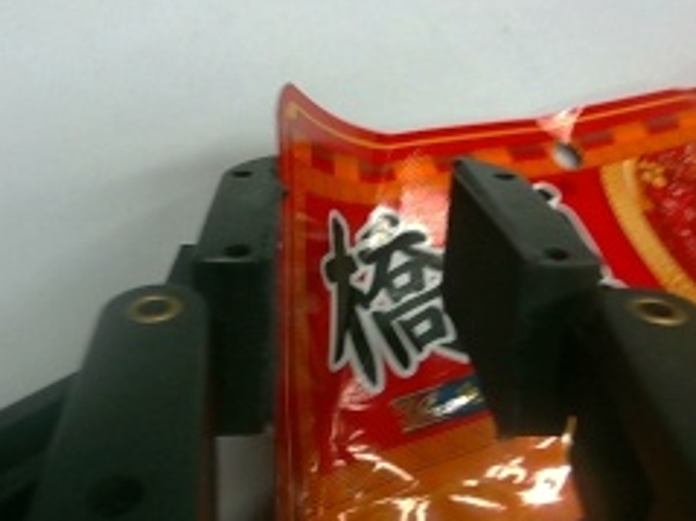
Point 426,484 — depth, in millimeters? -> 103 mm
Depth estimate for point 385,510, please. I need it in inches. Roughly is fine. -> 4 in
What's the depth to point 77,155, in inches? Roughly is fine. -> 5 in
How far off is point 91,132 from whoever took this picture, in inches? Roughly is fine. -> 5 in
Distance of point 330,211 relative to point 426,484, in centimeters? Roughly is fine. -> 5 cm
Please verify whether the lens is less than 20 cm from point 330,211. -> yes
